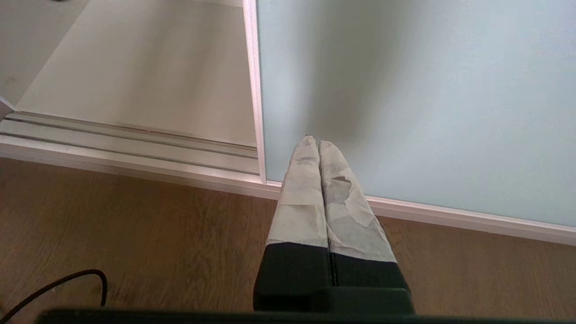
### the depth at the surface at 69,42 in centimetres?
82.0 cm

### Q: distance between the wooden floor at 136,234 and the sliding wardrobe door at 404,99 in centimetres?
65.3 cm

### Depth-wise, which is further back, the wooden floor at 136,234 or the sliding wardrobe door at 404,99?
the wooden floor

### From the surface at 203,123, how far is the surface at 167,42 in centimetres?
30.7 cm

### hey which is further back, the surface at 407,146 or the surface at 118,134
the surface at 118,134

